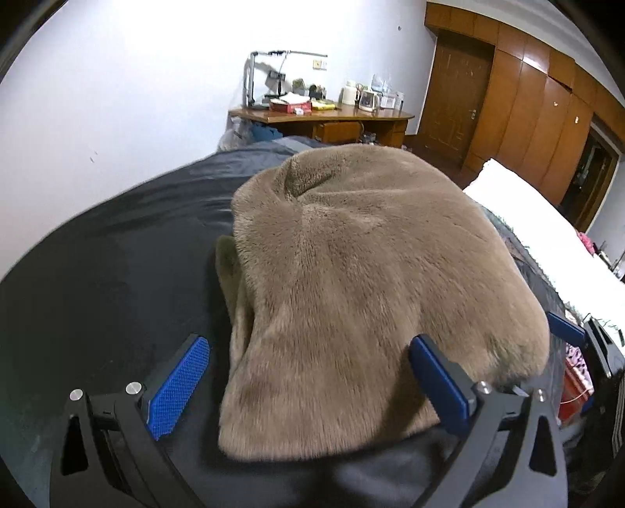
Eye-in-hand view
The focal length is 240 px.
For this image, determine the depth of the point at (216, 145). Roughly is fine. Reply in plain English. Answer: The photo places the point at (216, 145) at a depth of 133 centimeters.
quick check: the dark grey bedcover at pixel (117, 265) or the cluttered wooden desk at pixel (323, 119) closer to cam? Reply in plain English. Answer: Of the dark grey bedcover at pixel (117, 265) and the cluttered wooden desk at pixel (323, 119), the one in front from the camera's view is the dark grey bedcover.
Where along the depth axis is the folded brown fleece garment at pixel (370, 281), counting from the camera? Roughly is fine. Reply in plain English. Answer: The folded brown fleece garment at pixel (370, 281) sits 12 centimeters from the camera.
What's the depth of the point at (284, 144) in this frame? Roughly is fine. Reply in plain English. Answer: From where the picture was taken, the point at (284, 144) is about 41 centimeters away.
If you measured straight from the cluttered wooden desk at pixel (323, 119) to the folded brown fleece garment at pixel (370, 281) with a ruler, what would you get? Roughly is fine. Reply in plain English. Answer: distance from the cluttered wooden desk at pixel (323, 119) to the folded brown fleece garment at pixel (370, 281) is roughly 137 centimeters
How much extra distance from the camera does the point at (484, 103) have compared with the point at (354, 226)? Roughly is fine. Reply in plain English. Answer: Relative to the point at (354, 226), the point at (484, 103) is further back by 149 centimeters.
